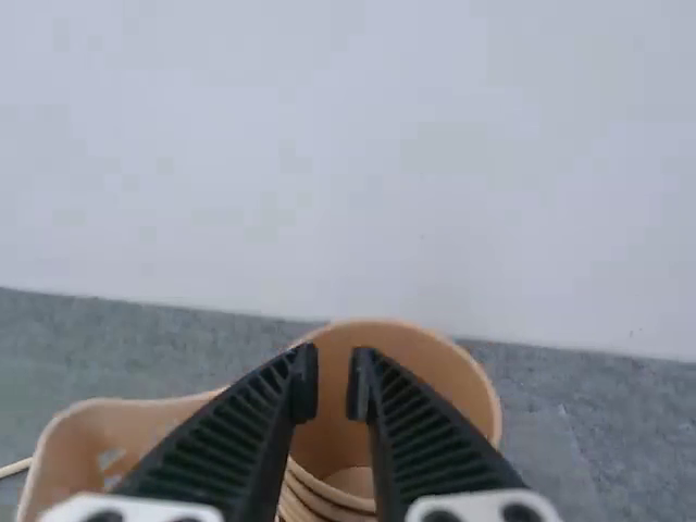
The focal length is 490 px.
<question>For my depth test, please say which of pixel [400, 436] and pixel [228, 284] is the farther object.</question>
<answer>Pixel [228, 284]</answer>
<question>Compute the depth of pixel [128, 222] in camera coordinates. Answer in inches.</question>
<answer>Approx. 16.4 in</answer>
<question>How far is pixel [331, 152] from me, looking through this camera? Answer in inches.</question>
<answer>Approx. 14.9 in</answer>
<question>Checking: how far is pixel [153, 91] from my camera right now? Answer in inches.</question>
<answer>Approx. 14.1 in</answer>
<question>What is the true 3D distance from pixel [674, 181] to pixel [228, 284]? Answer in inches.</question>
<answer>Approx. 14.7 in</answer>
